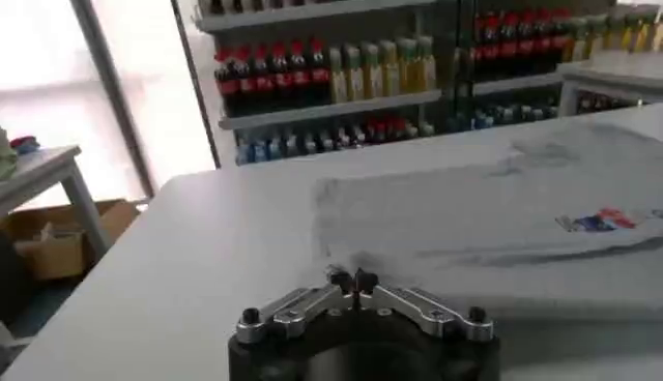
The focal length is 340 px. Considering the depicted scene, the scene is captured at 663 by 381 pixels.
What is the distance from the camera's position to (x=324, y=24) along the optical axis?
1.53m

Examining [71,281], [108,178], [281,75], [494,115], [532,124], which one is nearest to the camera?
[532,124]

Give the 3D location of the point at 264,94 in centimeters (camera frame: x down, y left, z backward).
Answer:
(-38.9, 26.4, -132.9)

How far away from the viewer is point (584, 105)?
1472mm

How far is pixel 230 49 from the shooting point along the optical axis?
1.34m

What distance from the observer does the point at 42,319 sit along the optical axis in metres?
1.48

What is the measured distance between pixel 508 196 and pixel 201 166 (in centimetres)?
196.9

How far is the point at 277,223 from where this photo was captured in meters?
0.43

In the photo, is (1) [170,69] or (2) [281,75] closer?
(2) [281,75]

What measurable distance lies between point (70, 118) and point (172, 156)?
1.849 ft

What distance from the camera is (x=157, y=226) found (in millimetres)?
460

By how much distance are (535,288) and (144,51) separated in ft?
6.83

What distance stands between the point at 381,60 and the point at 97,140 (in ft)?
5.53

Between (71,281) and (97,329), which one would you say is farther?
(71,281)

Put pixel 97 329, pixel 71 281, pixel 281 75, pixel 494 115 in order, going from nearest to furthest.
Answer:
pixel 97 329 → pixel 281 75 → pixel 494 115 → pixel 71 281

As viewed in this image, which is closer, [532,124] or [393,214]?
[393,214]

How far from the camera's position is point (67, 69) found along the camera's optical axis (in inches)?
70.82

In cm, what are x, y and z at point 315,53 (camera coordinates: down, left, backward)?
(-53.6, 6.5, -129.3)

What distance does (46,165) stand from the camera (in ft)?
2.80

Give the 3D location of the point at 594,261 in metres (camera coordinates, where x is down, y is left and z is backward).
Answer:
(0.058, -0.226, -0.293)

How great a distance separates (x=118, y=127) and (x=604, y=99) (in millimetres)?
2417

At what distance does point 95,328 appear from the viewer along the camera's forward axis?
11.67 inches

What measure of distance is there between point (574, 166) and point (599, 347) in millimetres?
319
